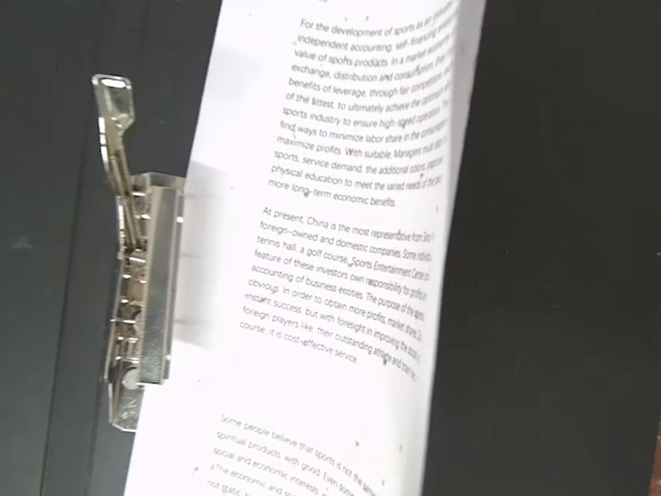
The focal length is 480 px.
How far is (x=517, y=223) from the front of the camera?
19.7cm

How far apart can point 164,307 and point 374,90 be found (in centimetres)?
11.4

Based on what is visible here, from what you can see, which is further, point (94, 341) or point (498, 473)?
point (94, 341)

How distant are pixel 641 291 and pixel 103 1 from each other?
25.0cm

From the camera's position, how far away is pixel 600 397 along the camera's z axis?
18.8 cm

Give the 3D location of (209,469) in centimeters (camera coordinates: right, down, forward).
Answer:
(-4.9, 8.7, 20.1)

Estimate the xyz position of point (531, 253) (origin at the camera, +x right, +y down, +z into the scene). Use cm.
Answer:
(8.4, 0.3, 19.6)

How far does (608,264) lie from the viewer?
192mm

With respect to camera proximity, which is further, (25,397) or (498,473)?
(25,397)

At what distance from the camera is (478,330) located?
0.643 feet

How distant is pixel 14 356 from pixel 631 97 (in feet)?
0.907

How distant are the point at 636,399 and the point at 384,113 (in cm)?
15.3

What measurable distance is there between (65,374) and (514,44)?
0.746 feet

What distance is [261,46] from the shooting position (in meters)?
0.213

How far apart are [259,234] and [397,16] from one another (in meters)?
0.100

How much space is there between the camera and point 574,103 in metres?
0.198

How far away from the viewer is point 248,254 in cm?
20.6

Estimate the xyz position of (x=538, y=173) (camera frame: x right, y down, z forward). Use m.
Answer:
(0.087, -0.028, 0.198)

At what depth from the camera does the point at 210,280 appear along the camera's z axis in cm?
20.8

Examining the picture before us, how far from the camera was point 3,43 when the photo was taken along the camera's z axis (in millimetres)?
226
